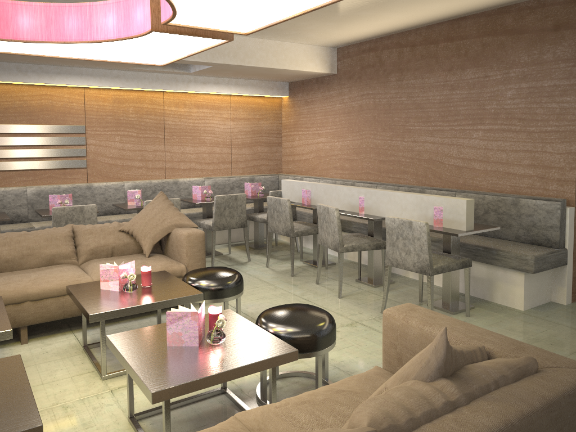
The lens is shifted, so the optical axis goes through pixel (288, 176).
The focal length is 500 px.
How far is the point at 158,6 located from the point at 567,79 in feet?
10.6

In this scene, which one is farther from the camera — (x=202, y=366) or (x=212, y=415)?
(x=212, y=415)

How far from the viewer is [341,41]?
588 centimetres

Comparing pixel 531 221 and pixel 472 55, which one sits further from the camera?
pixel 472 55

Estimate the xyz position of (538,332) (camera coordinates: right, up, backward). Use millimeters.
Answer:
(1723, -1071, -3418)

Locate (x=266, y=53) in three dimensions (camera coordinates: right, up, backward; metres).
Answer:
(-0.25, 1.42, -5.74)

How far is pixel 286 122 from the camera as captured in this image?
7.35 metres

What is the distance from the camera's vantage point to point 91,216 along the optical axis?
4.56 meters

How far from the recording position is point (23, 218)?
17.8ft

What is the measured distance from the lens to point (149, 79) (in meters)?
6.11

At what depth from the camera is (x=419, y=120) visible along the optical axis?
5.25 metres

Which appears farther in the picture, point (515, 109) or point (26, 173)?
point (26, 173)

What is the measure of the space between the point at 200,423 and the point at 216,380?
54cm

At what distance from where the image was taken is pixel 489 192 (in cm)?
448

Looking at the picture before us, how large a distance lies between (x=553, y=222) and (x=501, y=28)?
5.77 feet

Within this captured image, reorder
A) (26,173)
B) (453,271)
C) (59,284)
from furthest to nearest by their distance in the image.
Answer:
(26,173) > (453,271) > (59,284)

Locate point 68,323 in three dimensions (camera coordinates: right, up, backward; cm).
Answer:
(-162, -108, -367)

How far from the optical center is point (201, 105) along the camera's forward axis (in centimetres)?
671

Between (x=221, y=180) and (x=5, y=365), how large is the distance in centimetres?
476

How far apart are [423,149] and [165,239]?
2.79 metres

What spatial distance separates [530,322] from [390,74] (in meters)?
3.01

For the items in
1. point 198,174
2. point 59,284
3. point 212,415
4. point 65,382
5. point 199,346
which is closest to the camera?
point 199,346

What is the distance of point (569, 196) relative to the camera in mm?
4005
